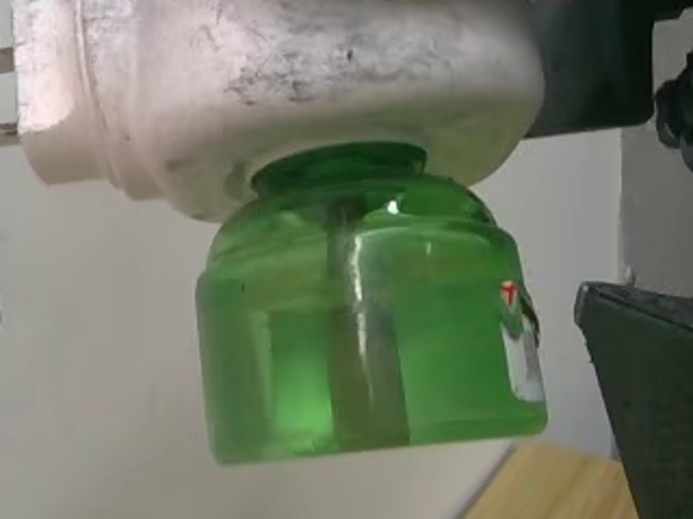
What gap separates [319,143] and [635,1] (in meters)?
0.070

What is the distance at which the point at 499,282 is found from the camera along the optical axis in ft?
0.348

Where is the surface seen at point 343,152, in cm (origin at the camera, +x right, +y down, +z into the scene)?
(-0.1, -1.3, 10.5)

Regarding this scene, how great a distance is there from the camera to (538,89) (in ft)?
0.350

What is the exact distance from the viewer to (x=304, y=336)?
101 millimetres

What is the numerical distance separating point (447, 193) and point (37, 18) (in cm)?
5.9

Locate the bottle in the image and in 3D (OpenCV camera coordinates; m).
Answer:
(373,301), at (0.003, 0.005, 0.100)

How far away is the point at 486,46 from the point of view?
0.100 m

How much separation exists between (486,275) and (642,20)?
0.065m

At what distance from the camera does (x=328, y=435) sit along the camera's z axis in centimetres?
10.0

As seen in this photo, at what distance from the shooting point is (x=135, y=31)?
10.1cm

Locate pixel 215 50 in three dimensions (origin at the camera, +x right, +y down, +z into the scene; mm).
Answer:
(-15, -24, 96)

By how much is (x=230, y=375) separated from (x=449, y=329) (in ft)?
0.088

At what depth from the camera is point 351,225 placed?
102 millimetres

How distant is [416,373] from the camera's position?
0.100 metres
